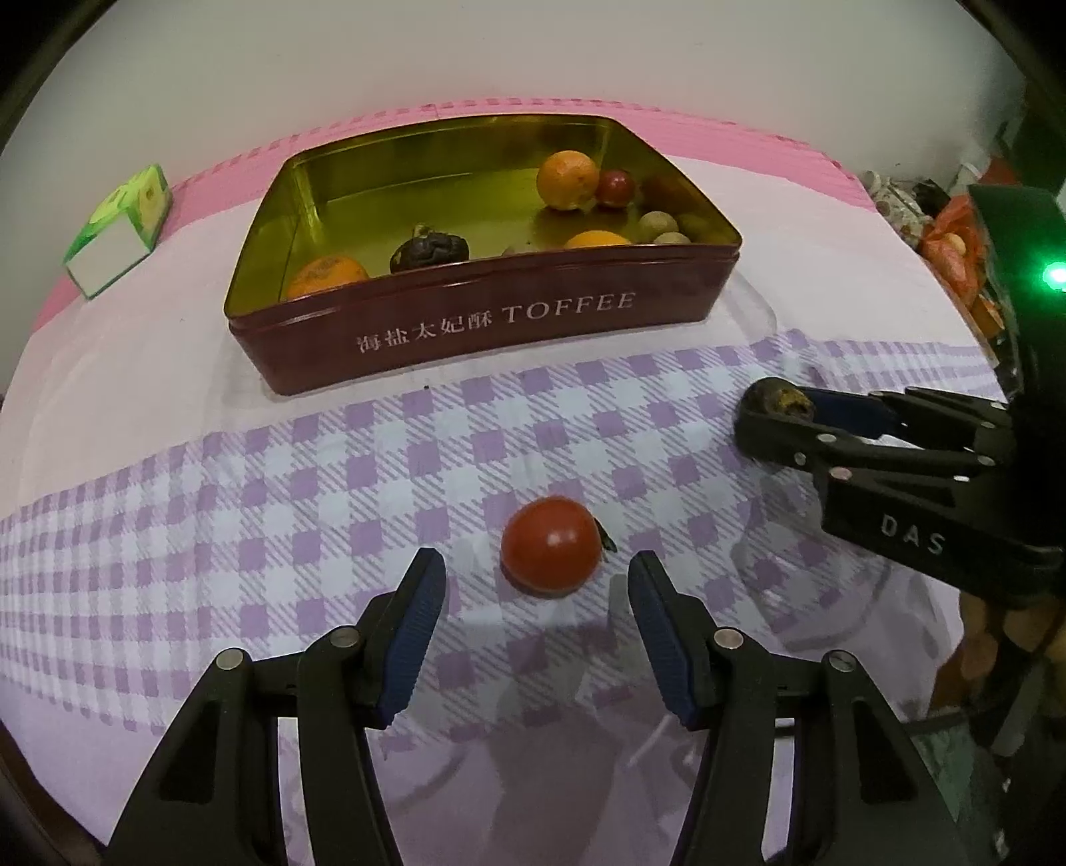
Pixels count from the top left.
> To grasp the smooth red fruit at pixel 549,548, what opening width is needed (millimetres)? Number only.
31
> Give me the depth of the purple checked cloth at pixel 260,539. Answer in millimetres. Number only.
132
